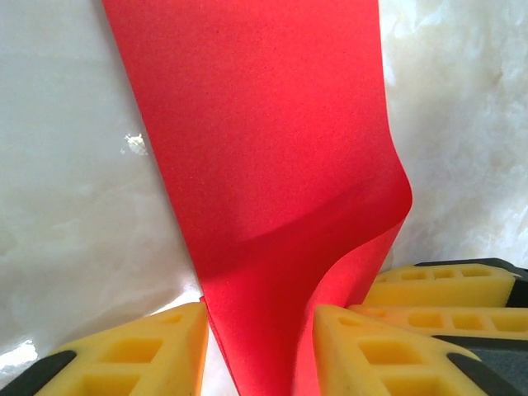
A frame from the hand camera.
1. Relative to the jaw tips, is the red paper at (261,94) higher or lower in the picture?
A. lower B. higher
B
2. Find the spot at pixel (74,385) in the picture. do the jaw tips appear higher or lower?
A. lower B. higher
B
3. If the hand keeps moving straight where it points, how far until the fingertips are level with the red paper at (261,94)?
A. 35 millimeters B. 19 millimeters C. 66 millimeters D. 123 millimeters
A
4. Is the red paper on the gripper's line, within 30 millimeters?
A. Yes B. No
B
